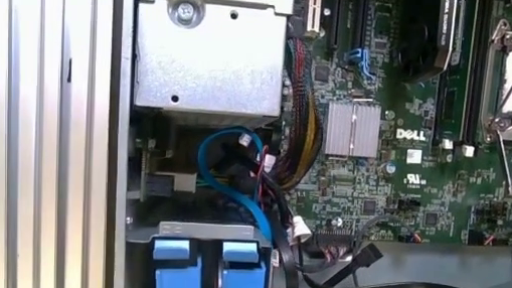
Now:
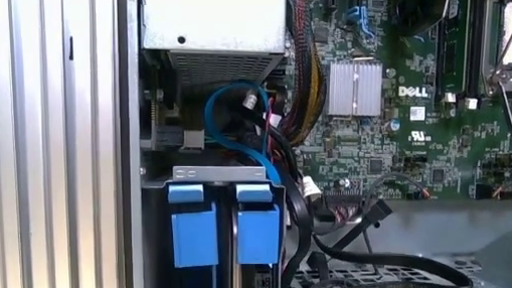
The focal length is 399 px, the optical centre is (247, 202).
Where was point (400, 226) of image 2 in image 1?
[391, 264]
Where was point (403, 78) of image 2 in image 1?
[402, 120]
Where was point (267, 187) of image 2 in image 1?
[254, 247]
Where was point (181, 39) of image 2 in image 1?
[175, 98]
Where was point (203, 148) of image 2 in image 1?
[194, 191]
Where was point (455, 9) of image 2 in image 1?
[457, 57]
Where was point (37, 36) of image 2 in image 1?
[36, 58]
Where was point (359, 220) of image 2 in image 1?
[349, 258]
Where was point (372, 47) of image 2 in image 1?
[373, 89]
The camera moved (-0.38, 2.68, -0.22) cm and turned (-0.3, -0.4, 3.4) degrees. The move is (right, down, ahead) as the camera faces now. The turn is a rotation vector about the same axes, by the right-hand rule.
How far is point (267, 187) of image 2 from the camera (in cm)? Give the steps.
Same point in image 1: (254, 247)
Lens distortion: small
With the camera's turn undone = (254, 247) rotated by (0.3, 0.4, -3.4) degrees = (259, 244)
Disparity in y = 244 - 187 = 57 px
Pixels from centre = 244 - 202 = 42 px
Depth = (focal length × move down - pixels from centre × move ahead) / disparity = (399 × 2.68 - 42 × (-0.22)) / 57 = (1069.32 - (-9.24)) / 57 = 1078.56 / 57 = 18.9 cm
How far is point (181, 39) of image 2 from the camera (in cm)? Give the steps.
Same point in image 1: (175, 98)
Lens distortion: small
With the camera's turn undone = (175, 98) rotated by (0.3, 0.4, -3.4) degrees = (172, 100)
Disparity in y = 100 - 39 = 61 px
Pixels from centre = 100 - 202 = -102 px
Depth = (focal length × move down - pixels from centre × move ahead) / disparity = (399 × 2.68 - (-102) × (-0.22)) / 61 = (1069.32 - 22.44) / 61 = 1046.88 / 61 = 17.2 cm
